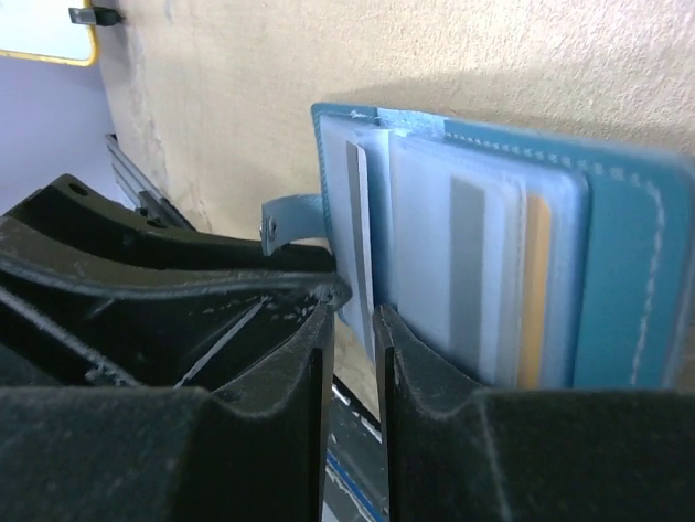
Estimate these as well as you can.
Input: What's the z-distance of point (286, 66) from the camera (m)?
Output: 0.199 m
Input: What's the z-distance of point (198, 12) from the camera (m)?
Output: 0.264 m
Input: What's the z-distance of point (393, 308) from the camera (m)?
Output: 0.147 m
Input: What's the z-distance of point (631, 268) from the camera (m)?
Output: 0.078 m
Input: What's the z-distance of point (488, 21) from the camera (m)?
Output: 0.112 m
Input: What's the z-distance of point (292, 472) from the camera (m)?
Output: 0.063 m
